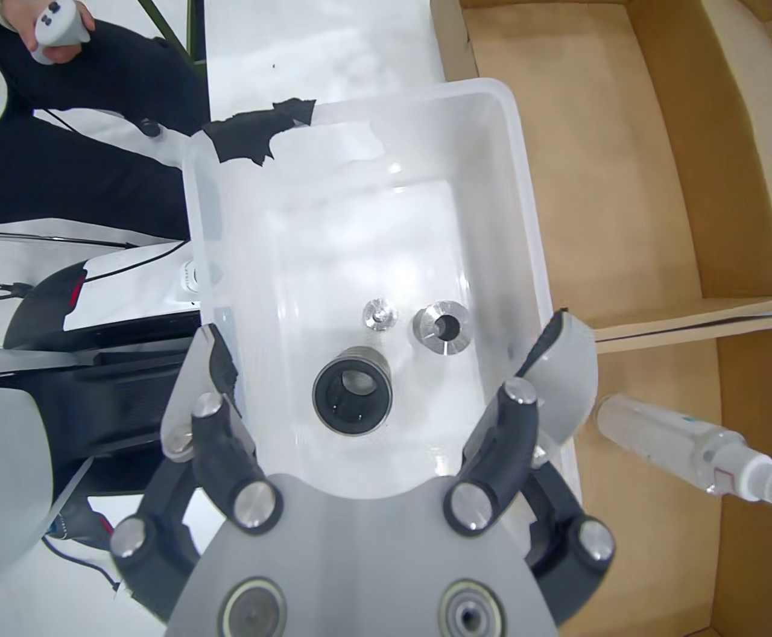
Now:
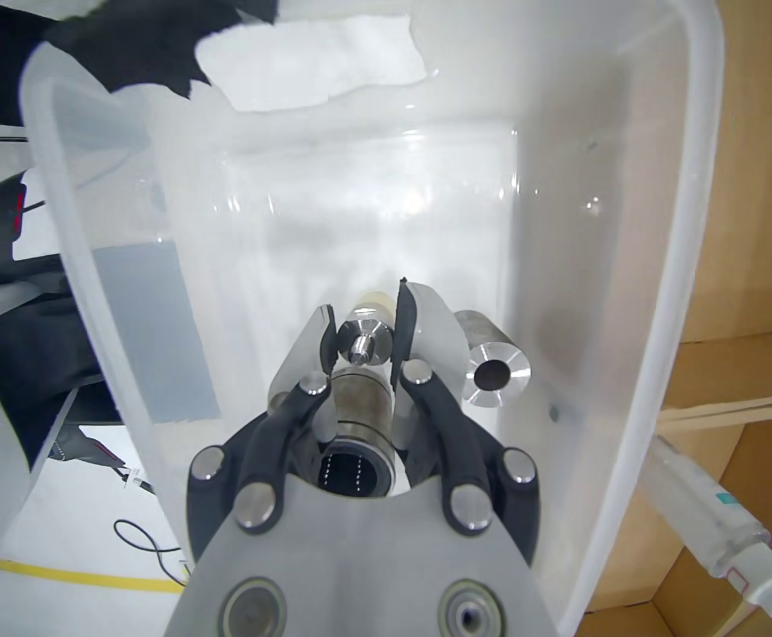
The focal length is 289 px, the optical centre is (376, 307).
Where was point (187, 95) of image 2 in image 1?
[261, 164]
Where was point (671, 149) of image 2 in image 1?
[507, 157]
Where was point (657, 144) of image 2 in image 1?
[502, 158]
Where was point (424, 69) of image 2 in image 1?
[383, 149]
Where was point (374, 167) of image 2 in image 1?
[363, 214]
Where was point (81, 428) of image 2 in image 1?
[90, 501]
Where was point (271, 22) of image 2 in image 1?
[309, 125]
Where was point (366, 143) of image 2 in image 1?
[357, 201]
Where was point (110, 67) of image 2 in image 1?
[226, 148]
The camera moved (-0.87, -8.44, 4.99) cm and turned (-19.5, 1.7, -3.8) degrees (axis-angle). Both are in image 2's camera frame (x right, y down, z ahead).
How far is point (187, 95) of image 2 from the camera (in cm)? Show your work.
In image 1: (261, 164)
Lens distortion: too large to triangulate
Estimated depth ≈ 9.6 cm
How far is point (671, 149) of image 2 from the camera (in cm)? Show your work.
In image 1: (507, 157)
Lens distortion: too large to triangulate
Estimated depth ≈ 7.6 cm
